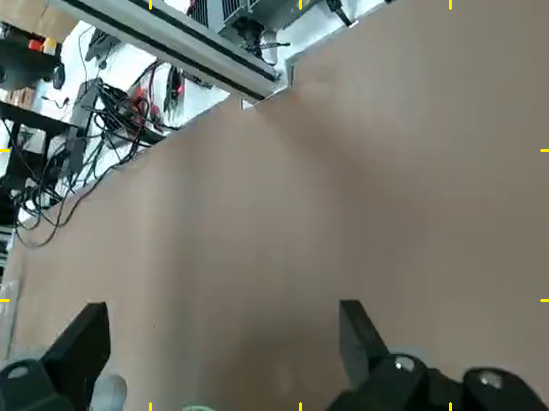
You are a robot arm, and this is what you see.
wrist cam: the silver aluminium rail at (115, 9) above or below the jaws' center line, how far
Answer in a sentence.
In the wrist view, the vertical jog that puts the tool tip in line with the silver aluminium rail at (115, 9) is 6.6 inches up.
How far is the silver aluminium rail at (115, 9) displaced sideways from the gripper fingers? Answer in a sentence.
The left/right gap between the gripper fingers and the silver aluminium rail at (115, 9) measures 4.2 inches left.
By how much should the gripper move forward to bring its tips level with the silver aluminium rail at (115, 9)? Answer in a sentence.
Along the gripper's pointing direction, the silver aluminium rail at (115, 9) lies ahead of the fingertips by 7.9 inches.
